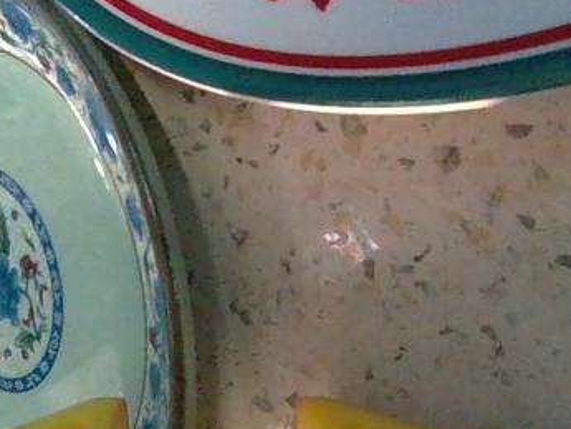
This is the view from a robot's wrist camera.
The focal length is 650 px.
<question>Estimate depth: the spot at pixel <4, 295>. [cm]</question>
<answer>14.3 cm.</answer>
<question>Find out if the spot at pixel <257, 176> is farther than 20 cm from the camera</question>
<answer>No.</answer>
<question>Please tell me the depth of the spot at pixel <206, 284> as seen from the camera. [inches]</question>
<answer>4.5 in.</answer>
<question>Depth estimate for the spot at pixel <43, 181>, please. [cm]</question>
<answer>12.8 cm.</answer>
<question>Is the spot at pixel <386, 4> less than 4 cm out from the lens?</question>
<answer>No.</answer>
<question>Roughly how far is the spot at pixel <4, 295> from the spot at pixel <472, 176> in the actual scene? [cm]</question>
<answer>10.7 cm.</answer>
